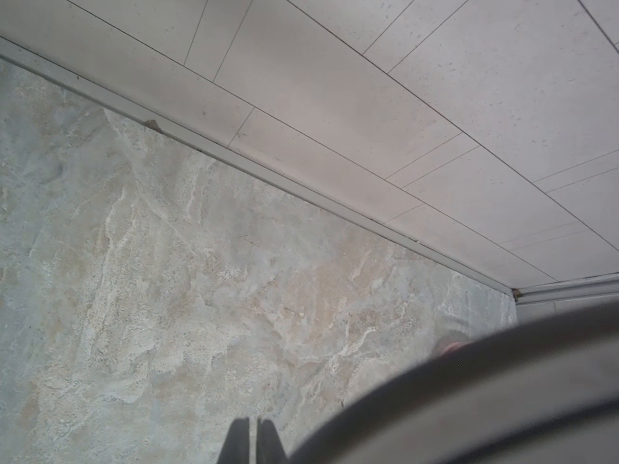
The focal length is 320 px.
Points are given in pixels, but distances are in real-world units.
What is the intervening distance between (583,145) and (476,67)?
19.4 centimetres

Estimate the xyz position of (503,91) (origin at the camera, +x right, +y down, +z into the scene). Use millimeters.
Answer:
(203, -140, 402)

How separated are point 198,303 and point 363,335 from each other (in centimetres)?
27.2

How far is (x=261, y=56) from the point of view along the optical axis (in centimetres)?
36.0

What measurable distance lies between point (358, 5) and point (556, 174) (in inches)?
14.65

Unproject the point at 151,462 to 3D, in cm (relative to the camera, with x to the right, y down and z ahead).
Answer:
(-15.8, 21.7, 28.5)

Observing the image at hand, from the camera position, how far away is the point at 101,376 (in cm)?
27.8

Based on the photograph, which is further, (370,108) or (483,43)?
(370,108)

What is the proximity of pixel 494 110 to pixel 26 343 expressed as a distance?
21.59 inches

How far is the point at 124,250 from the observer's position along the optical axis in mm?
325

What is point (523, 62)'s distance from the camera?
1.221 ft

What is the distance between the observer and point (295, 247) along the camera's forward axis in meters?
0.480

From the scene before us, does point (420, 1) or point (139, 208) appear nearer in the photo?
point (420, 1)

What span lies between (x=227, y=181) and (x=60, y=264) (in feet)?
0.744

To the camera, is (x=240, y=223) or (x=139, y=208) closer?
(x=139, y=208)

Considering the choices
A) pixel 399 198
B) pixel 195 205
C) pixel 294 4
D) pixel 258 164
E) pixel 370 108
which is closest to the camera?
pixel 294 4

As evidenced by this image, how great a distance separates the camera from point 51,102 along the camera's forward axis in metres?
0.322

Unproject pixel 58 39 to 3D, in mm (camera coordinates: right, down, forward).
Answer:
(-289, -209, 332)

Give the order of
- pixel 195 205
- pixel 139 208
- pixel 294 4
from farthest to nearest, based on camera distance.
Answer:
pixel 195 205
pixel 139 208
pixel 294 4

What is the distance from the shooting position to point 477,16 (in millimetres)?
333

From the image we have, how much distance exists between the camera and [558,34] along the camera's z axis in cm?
34.9

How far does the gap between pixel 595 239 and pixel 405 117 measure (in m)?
0.461

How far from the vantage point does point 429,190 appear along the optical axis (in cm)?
56.6
